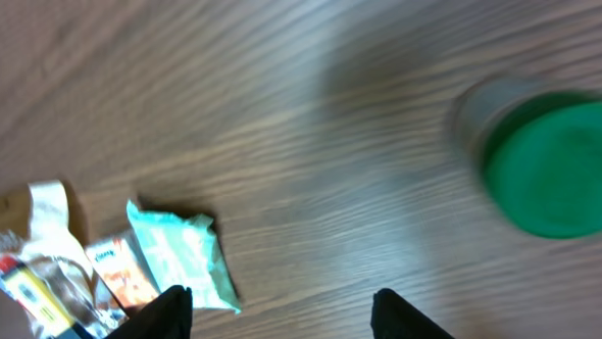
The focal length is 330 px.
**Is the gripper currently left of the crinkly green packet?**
nope

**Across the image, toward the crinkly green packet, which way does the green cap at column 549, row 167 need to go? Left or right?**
left

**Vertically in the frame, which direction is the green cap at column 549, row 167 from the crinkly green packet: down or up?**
up

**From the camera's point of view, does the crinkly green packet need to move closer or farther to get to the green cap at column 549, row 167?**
closer

